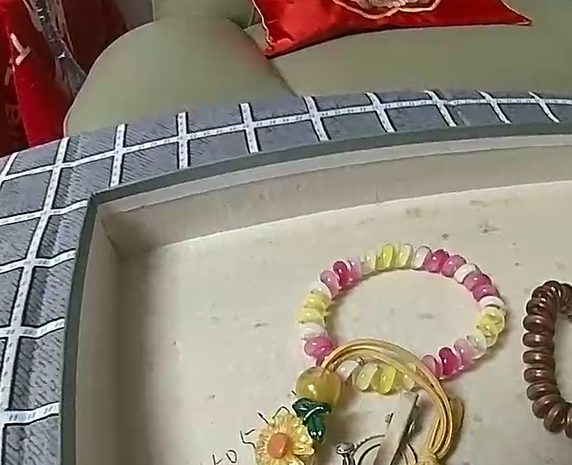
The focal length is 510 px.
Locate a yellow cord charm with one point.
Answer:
(319,386)

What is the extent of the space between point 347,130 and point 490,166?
94 mm

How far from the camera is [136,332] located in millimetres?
179

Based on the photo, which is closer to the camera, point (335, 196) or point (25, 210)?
point (335, 196)

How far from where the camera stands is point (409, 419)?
13.6 cm

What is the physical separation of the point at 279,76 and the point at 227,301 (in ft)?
1.598

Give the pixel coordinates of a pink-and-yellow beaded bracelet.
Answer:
[403,306]

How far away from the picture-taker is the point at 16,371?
175 mm

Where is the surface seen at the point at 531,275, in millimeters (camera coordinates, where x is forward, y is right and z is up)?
(185, 97, -14)

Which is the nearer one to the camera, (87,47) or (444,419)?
(444,419)

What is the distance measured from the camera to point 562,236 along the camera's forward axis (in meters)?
0.203

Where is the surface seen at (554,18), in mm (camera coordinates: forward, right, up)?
(755, 445, 408)

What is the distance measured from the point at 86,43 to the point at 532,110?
39.62 inches

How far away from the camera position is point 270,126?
29.9 cm

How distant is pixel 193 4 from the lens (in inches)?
36.13

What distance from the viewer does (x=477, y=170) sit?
0.224 m

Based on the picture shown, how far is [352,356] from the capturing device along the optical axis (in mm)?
151

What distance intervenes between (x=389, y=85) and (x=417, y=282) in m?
0.429

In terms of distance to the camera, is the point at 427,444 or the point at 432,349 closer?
the point at 427,444
